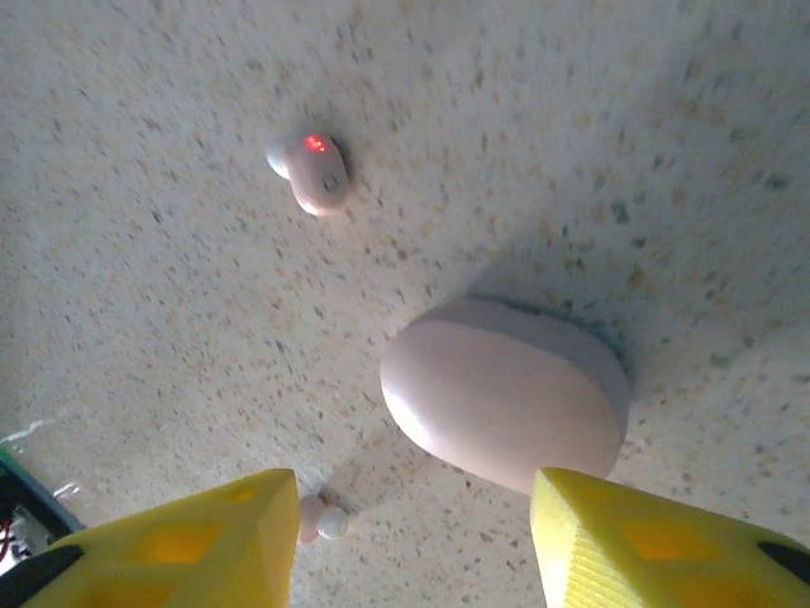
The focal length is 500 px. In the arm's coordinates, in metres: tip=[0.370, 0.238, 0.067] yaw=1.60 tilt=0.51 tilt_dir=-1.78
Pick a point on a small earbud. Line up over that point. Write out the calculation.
Small earbud: pixel (324, 521)
Spot straight below the gripper: (470, 421)
Error right in the picture ≈ -0.070 m
Error up in the picture ≈ -0.081 m
Picture right, in the arm's axes = (cos(yaw), sin(yaw)) = (cos(1.60), sin(1.60)) = (-0.029, 1.000)
Picture up, in the arm's axes = (-sin(yaw), cos(yaw)) = (-1.000, -0.029)
Move = error right · picture right + error up · picture up = -0.070 · (-0.029, 1.000) + (-0.081) · (-1.000, -0.029) = (0.083, -0.068) m
Goal = tip + move = (0.370, 0.238) + (0.083, -0.068) = (0.453, 0.170) m
Length of the move = √(0.083² + (-0.068)²) = 0.107 m
Lined up to begin with (within 0.02 m)? 0.107 ≥ 0.02, so no
